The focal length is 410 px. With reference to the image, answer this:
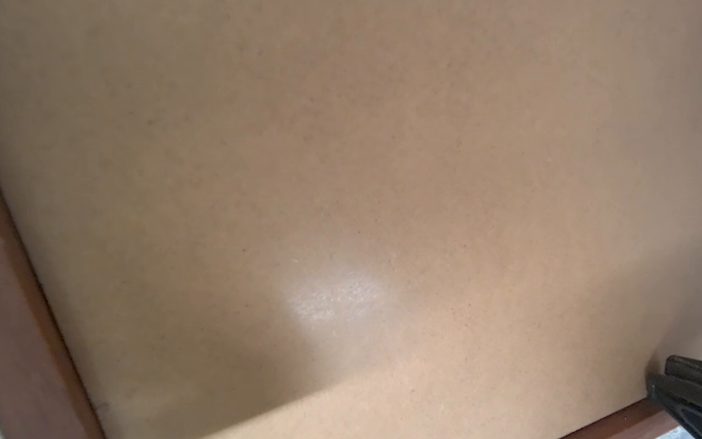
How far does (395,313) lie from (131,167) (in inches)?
3.07

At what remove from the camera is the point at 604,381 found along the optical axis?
0.166 m

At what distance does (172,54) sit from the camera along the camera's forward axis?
0.089 meters

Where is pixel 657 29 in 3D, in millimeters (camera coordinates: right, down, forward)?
(95, -54, 130)

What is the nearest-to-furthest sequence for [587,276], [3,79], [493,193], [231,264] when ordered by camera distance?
[3,79] → [231,264] → [493,193] → [587,276]

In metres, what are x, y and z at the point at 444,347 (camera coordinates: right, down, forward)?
(0.031, 0.040, 0.131)

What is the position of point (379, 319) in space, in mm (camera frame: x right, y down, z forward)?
(9, 29, 121)

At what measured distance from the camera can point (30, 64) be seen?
82 millimetres

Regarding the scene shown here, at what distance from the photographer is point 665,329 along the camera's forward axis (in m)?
0.171

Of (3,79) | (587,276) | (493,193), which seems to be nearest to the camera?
(3,79)

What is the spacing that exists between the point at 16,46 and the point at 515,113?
0.116 meters

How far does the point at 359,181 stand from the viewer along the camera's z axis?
108 millimetres

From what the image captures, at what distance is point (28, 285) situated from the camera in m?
0.087

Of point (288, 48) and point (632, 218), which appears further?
point (632, 218)

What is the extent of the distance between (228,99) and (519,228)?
3.65 inches

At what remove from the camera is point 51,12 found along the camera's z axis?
82mm

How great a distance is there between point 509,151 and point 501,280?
0.039 metres

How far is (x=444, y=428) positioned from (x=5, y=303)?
0.429 feet

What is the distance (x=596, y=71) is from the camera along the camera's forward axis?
0.413 ft

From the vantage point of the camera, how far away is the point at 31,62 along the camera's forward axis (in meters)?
0.082

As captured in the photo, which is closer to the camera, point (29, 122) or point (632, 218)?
point (29, 122)

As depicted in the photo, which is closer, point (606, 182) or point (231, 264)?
point (231, 264)

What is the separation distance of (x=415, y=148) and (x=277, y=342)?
0.206 feet
